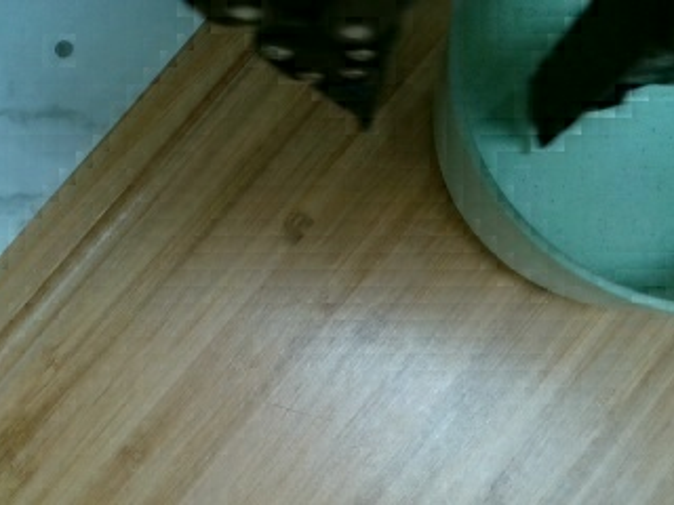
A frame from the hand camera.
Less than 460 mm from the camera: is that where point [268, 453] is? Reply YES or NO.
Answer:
YES
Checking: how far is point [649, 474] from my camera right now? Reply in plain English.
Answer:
About 189 mm from the camera.
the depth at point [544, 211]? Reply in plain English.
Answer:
Roughly 195 mm from the viewpoint.
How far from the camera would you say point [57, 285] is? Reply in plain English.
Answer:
195 mm from the camera.
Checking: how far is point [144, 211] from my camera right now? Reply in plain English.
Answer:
Point [144, 211] sits about 197 mm away.
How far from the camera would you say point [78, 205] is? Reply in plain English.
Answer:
It's about 197 mm away.
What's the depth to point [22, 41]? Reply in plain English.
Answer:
It's 221 mm away.
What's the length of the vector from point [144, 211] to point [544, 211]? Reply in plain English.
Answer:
I'd say 121 mm.
